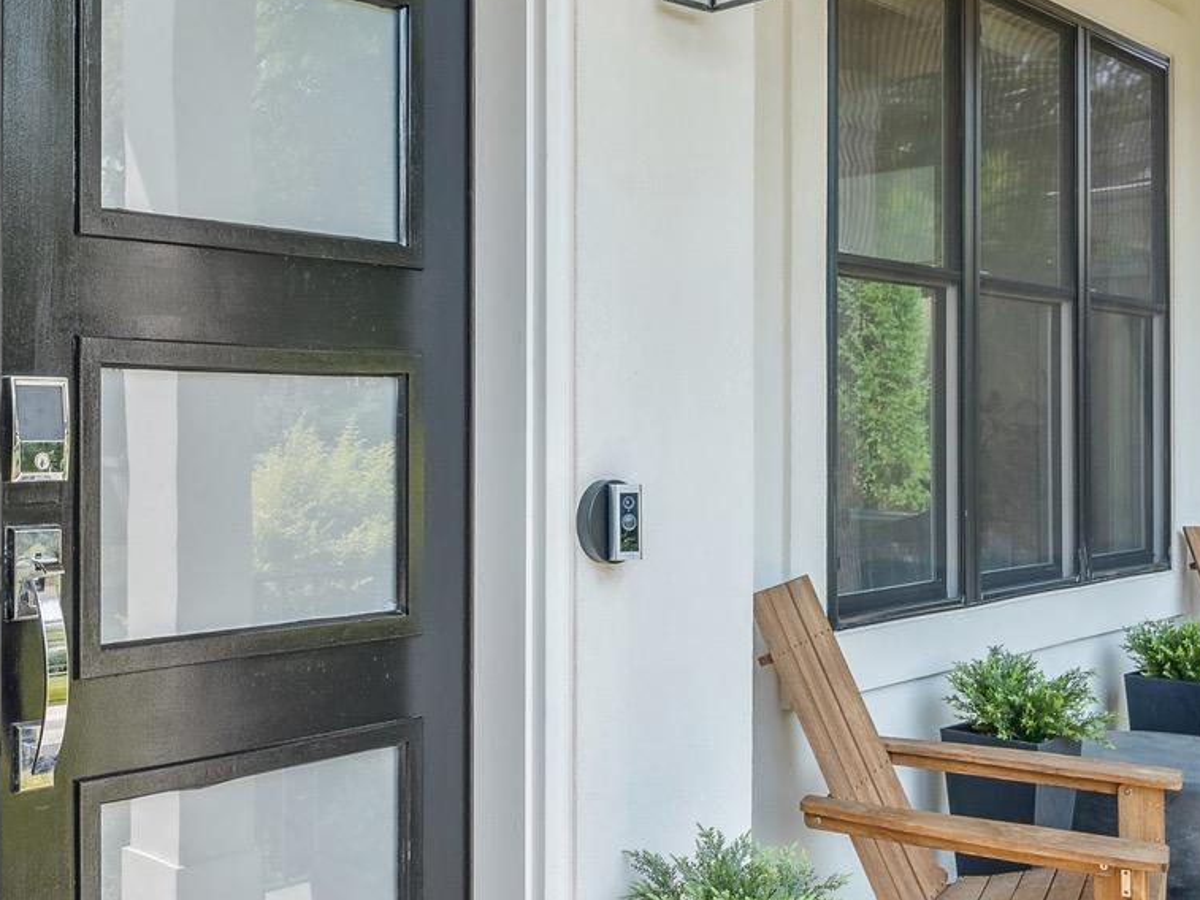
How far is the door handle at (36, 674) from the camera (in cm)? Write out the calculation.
Opposite edges: (39, 523), (39, 790)
True span: about 32.2 cm
Span in pixels = 790 - 523 = 267 px
Focal length: about 1350 px
Distance from the camera = focal length * true span / span in pixels = 1350 * 32.2 / 267 = 162.8 cm
